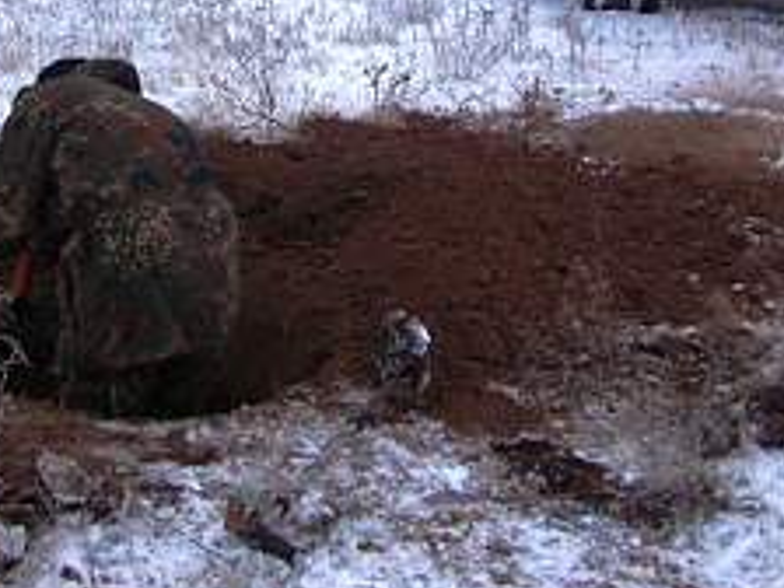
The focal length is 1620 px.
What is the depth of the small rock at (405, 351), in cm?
491.8
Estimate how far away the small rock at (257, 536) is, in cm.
410.9
